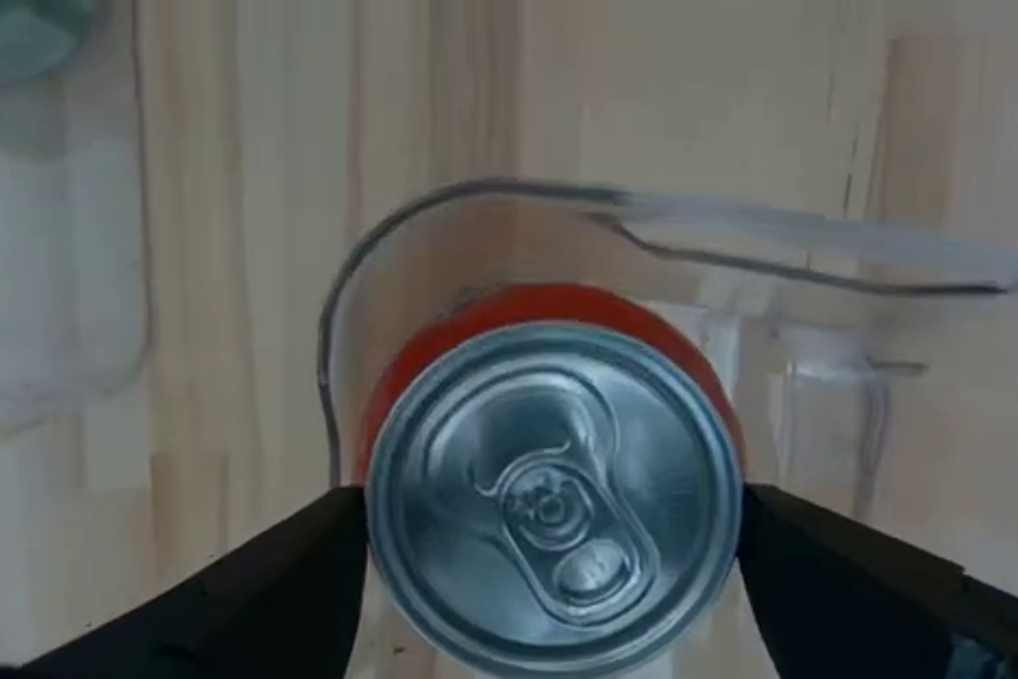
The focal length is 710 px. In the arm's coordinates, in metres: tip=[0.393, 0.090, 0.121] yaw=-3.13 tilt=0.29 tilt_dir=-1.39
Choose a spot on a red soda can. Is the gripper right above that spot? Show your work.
Red soda can: pixel (555, 499)
Where the gripper would land: (544, 522)
Error right in the picture ≈ 0.002 m
Error up in the picture ≈ 0.005 m
Picture right, in the arm's axes = (cos(yaw), sin(yaw)) = (cos(-3.13), sin(-3.13)) = (-1.000, -0.012)
Picture up, in the arm's axes = (-sin(yaw), cos(yaw)) = (0.012, -1.000)
Move = error right × picture right + error up × picture up = 0.002 × (-1.000, -0.012) + 0.005 × (0.012, -1.000) = (-0.002, -0.005) m
New position = tip + move = (0.393, 0.090) + (-0.002, -0.005) = (0.391, 0.085) m
Length of the move = √((-0.002)² + (-0.005)²) = 0.005 m
Lined up (within 0.02 m)? 0.005 < 0.02, so yes
